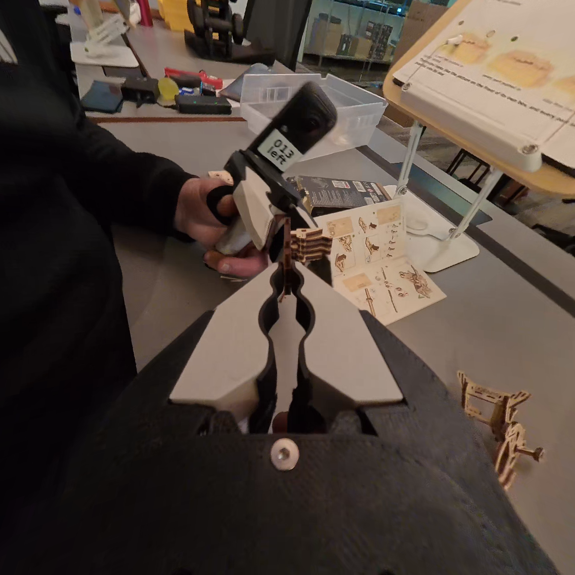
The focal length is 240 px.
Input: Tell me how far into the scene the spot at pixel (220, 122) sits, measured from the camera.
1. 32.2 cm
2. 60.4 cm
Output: 2
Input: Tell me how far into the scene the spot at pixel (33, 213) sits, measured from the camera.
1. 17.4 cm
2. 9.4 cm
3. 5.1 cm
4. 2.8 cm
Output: 1
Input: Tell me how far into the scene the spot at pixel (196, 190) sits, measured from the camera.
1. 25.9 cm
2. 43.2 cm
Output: 1
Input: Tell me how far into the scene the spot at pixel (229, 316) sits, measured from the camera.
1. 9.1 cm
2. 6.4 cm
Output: 1
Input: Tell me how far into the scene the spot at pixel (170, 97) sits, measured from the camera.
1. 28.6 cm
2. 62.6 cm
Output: 2
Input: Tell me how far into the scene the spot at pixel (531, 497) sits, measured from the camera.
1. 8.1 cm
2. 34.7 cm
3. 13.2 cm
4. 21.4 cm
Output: 4
